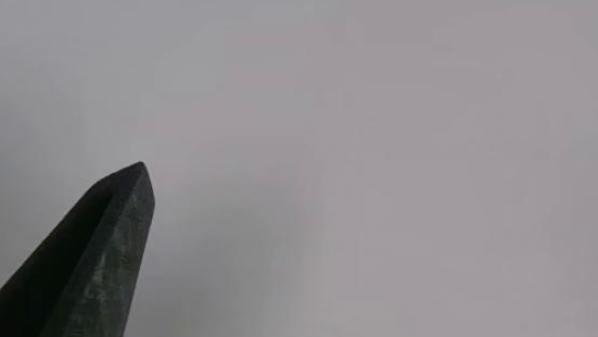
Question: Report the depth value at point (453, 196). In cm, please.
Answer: 30.8

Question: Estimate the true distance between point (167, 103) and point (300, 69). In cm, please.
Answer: 6.3

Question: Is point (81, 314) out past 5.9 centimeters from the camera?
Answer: yes

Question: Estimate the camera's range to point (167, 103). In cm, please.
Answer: 33.2

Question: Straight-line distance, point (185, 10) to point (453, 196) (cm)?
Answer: 15.7

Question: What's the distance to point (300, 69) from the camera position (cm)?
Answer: 33.4

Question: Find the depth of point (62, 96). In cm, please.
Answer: 33.8

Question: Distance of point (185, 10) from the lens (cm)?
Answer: 34.9

